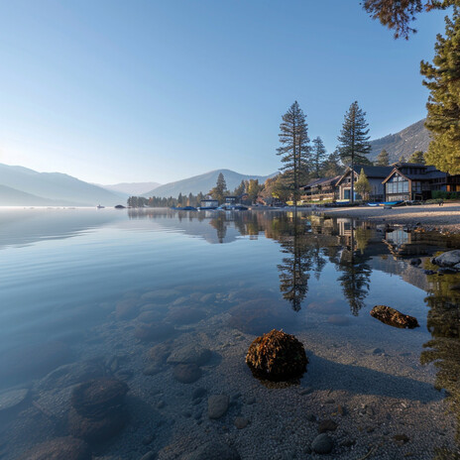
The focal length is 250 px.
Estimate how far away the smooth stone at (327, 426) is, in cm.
279.3
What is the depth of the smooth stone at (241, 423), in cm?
294.9
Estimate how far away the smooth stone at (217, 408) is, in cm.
324.8
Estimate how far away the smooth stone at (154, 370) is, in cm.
411.3
